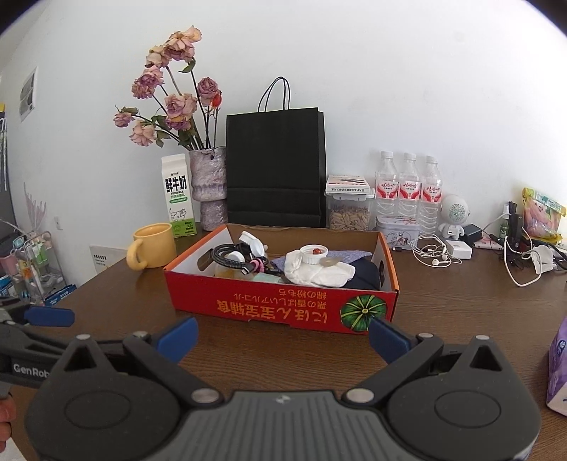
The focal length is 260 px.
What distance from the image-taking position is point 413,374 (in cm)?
6.4

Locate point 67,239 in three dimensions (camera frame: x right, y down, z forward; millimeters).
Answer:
(-1322, -104, 1208)

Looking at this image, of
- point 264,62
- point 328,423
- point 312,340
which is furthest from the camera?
point 264,62

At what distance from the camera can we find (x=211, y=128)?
718mm

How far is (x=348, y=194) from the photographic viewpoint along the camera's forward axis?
56.7cm

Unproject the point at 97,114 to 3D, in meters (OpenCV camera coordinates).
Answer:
(-0.824, -0.626, 0.823)

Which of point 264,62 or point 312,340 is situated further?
point 264,62

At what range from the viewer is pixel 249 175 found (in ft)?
2.143

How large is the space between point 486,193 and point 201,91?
800 mm

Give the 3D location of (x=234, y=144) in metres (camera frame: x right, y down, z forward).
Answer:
(-0.128, -0.289, 0.633)

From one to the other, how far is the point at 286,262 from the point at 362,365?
191mm

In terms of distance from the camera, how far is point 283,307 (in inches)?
13.20

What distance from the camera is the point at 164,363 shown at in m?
0.066

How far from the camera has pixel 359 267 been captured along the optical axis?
39.3 centimetres

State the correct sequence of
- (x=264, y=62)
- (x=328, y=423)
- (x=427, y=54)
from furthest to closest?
(x=264, y=62) → (x=427, y=54) → (x=328, y=423)

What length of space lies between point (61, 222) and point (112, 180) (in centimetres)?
67.9

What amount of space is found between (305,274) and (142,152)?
85.0cm

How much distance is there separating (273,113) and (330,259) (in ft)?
1.351

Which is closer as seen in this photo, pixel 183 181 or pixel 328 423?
pixel 328 423

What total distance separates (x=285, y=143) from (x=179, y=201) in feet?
1.070

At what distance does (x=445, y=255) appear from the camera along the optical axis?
51.5cm

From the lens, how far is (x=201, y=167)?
66.1 cm
